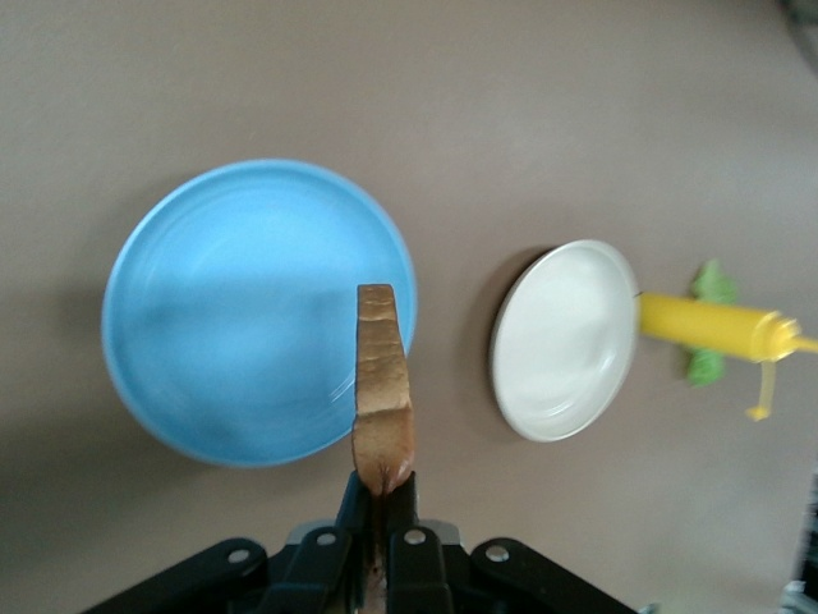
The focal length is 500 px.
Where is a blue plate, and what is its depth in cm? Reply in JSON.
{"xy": [231, 310], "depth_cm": 32.1}
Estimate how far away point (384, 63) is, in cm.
35.2
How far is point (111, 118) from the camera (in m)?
0.274
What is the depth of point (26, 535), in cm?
29.0
